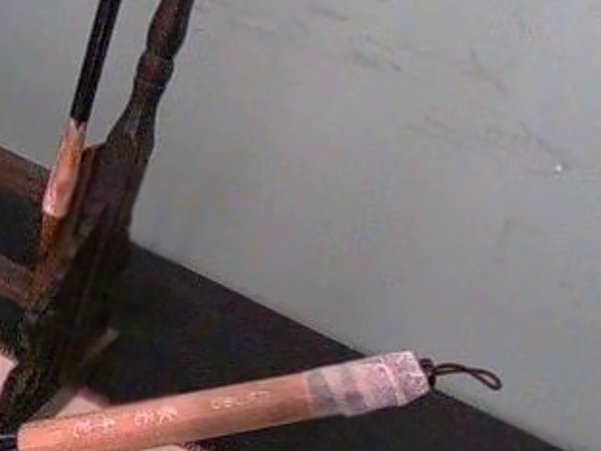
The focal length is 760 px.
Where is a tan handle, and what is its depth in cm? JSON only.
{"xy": [361, 386], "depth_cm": 20.7}
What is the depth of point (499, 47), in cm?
39.6
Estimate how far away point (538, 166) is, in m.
0.411
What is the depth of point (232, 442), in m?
0.359
